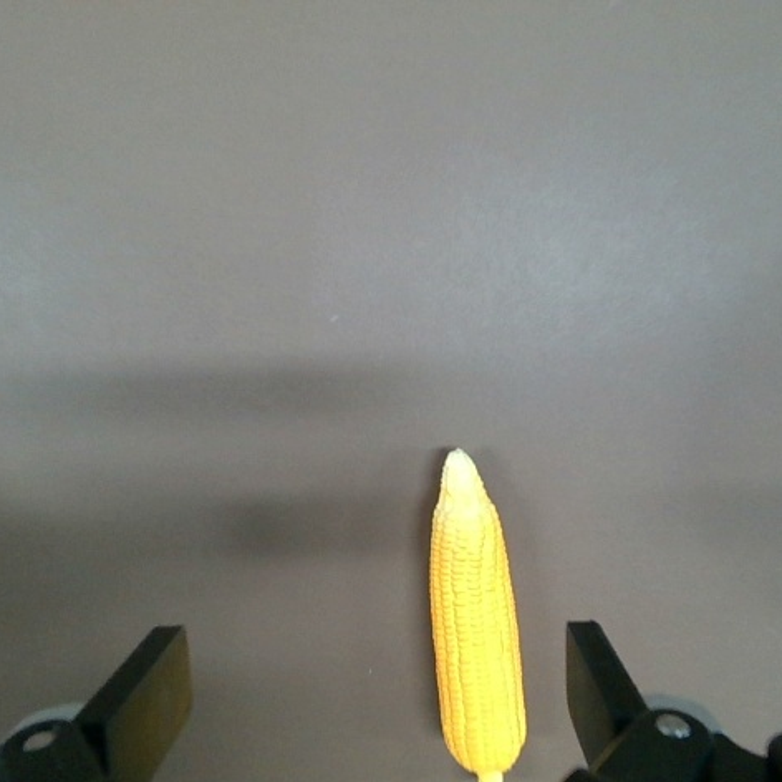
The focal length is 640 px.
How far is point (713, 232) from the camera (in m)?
0.35
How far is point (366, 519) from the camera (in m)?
0.38
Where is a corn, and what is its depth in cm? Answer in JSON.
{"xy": [477, 638], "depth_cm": 33.4}
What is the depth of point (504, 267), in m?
0.35
